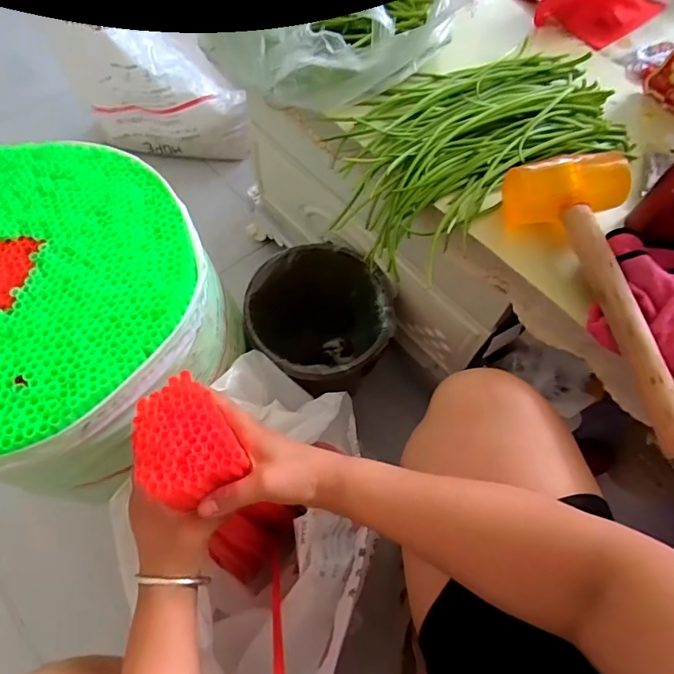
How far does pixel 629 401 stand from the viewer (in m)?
0.464

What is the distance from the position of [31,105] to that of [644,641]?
88.34 inches

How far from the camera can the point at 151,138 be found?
1.167 m

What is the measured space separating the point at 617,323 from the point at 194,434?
0.386m

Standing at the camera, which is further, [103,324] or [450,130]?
[450,130]

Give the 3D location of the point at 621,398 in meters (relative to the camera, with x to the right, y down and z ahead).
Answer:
(0.285, 0.062, 0.473)

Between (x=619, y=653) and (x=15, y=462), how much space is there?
17.36 inches

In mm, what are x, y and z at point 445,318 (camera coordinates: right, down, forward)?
(162, -28, 706)

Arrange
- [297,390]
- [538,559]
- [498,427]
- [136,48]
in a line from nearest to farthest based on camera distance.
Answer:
[538,559] → [498,427] → [297,390] → [136,48]

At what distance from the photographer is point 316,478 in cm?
38.9

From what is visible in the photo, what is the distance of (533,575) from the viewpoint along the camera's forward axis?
12.57 inches

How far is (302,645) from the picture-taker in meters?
0.474

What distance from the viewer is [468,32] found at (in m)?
0.722

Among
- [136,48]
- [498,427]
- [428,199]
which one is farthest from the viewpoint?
[136,48]

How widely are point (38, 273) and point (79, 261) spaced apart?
0.037 m

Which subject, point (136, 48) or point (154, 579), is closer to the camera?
point (154, 579)

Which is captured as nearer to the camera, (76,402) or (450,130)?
(76,402)

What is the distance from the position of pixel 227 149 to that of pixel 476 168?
876 mm

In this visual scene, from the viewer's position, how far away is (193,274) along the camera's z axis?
1.485ft

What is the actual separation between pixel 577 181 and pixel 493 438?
28.0cm

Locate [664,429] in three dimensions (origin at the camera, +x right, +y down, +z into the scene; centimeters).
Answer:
(27.6, 7.8, 39.7)

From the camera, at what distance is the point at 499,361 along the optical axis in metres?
0.700

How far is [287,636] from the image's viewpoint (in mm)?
476
